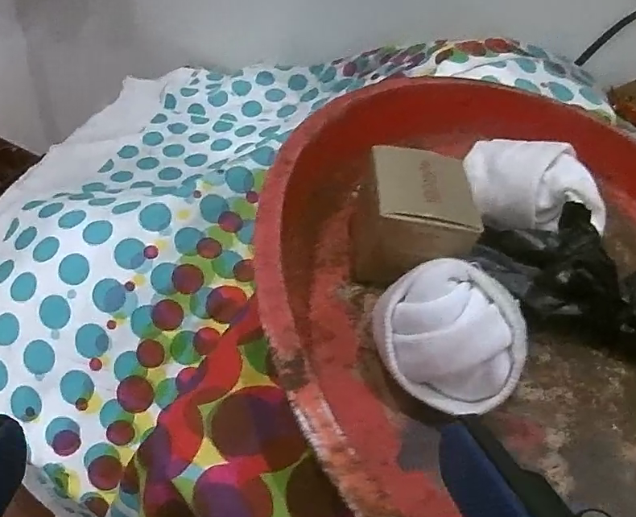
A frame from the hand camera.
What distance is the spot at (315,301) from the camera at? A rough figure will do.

~205 mm

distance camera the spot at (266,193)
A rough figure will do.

~189 mm

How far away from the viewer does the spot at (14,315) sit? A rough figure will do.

~308 mm

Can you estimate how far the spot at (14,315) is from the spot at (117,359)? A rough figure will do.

~86 mm

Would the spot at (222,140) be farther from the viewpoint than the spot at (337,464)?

yes

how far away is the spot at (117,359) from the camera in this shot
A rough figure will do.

~317 mm

